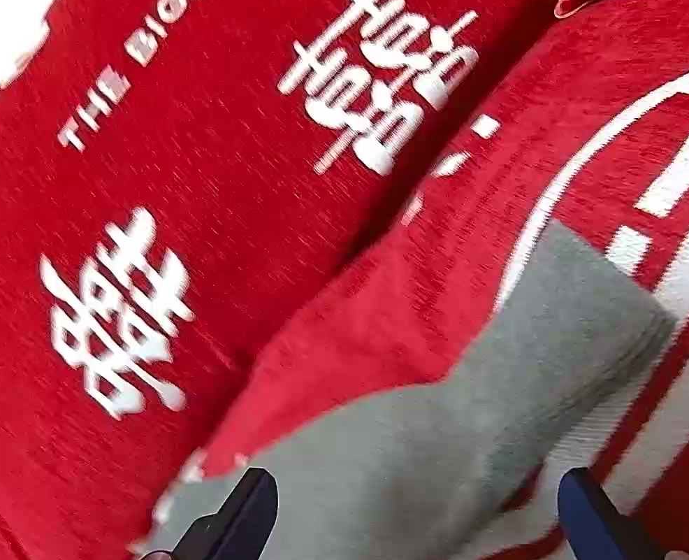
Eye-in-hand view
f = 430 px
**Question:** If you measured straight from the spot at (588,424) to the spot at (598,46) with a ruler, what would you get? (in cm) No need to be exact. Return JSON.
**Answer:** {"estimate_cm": 25}

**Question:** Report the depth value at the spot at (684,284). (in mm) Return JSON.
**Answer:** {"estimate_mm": 96}

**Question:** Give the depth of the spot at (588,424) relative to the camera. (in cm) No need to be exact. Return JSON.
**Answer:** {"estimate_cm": 11}

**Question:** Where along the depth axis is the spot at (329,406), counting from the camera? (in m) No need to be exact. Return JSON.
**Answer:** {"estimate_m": 0.25}

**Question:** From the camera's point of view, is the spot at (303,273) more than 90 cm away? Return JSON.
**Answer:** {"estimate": false}

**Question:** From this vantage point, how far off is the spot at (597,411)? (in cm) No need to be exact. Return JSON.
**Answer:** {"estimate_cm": 11}

